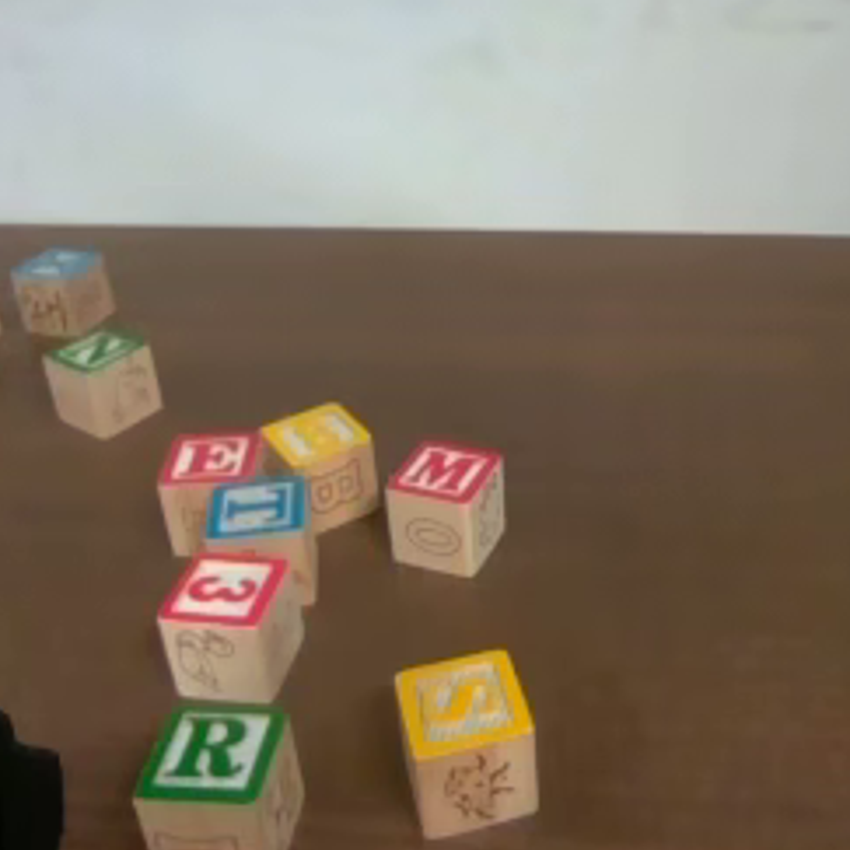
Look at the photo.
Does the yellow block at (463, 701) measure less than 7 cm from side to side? yes
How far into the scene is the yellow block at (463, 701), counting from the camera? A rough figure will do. The yellow block at (463, 701) sits about 29 cm away.
